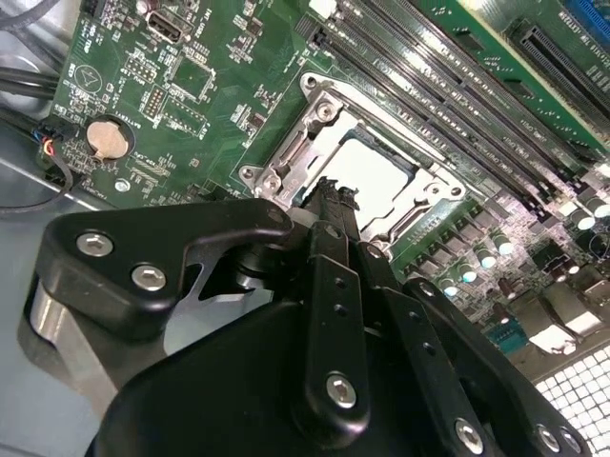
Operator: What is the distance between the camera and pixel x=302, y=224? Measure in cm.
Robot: 12.7 cm from the camera.
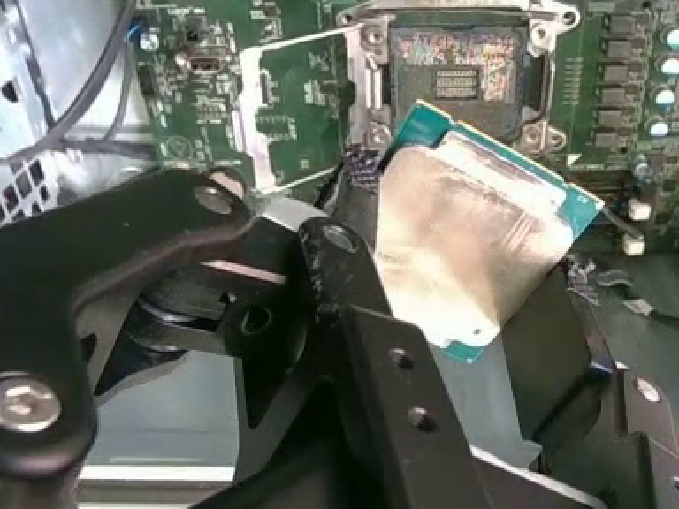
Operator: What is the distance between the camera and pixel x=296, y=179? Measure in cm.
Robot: 34.8 cm from the camera.
